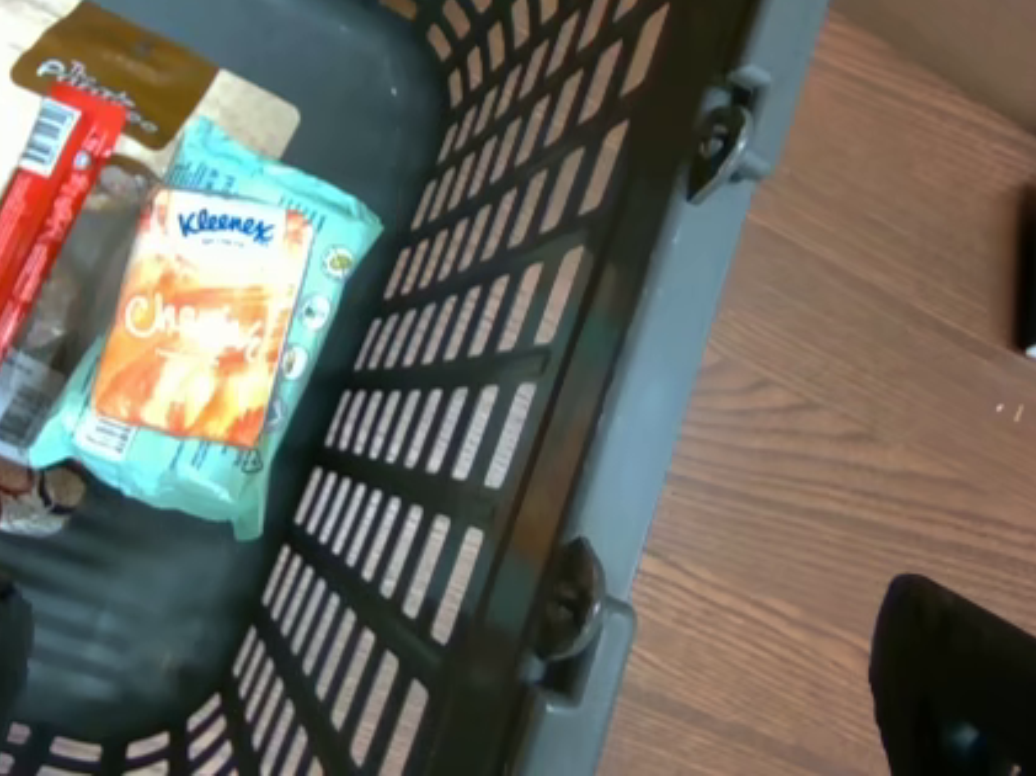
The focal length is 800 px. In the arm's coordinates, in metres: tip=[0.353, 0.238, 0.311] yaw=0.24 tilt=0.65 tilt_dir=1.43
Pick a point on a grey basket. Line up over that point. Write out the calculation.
Grey basket: at (537, 65)
Spot straight below the gripper: (265, 487)
Error right in the picture ≈ 0.087 m
Error up in the picture ≈ 0.163 m
Picture right, in the arm's axes = (cos(yaw), sin(yaw)) = (cos(0.24), sin(0.24)) = (0.971, 0.238)
Picture up, in the arm's axes = (-sin(yaw), cos(yaw)) = (-0.238, 0.971)
Move = error right × picture right + error up × picture up = 0.087 × (0.971, 0.238) + 0.163 × (-0.238, 0.971) = (0.046, 0.179) m
Target = tip + move = (0.353, 0.238) + (0.046, 0.179) = (0.399, 0.417) m
Distance to move = √(0.046² + 0.179²) = 0.185 m
Lined up already (within 0.02 m)? 0.185 ≥ 0.02, so no
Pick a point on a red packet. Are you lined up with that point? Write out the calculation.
Red packet: at (77, 126)
Spot straight below the gripper: (265, 487)
Error right in the picture ≈ -0.086 m
Error up in the picture ≈ 0.151 m
Picture right, in the arm's axes = (cos(yaw), sin(yaw)) = (cos(0.24), sin(0.24)) = (0.971, 0.238)
Picture up, in the arm's axes = (-sin(yaw), cos(yaw)) = (-0.238, 0.971)
Move = error right × picture right + error up × picture up = -0.086 × (0.971, 0.238) + 0.151 × (-0.238, 0.971) = (-0.119, 0.126) m
Target = tip + move = (0.353, 0.238) + (-0.119, 0.126) = (0.234, 0.364) m
Distance to move = √((-0.119)² + 0.126²) = 0.173 m
Lined up (within 0.02 m)? 0.173 ≥ 0.02, so no
